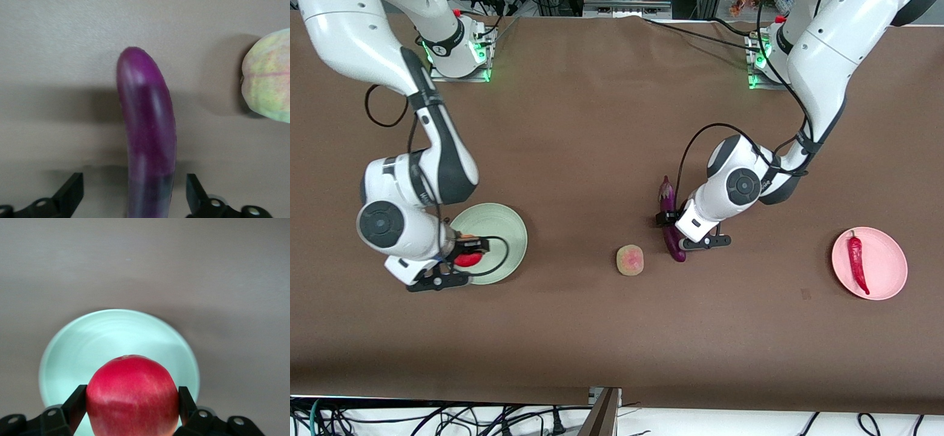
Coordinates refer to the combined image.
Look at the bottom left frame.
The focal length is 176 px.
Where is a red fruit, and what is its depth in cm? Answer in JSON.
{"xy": [132, 395], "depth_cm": 12.2}
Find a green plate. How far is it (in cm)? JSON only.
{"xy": [118, 332], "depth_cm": 25.3}
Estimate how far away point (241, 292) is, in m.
0.25
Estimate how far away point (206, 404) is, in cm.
28.6
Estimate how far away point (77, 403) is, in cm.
13.0
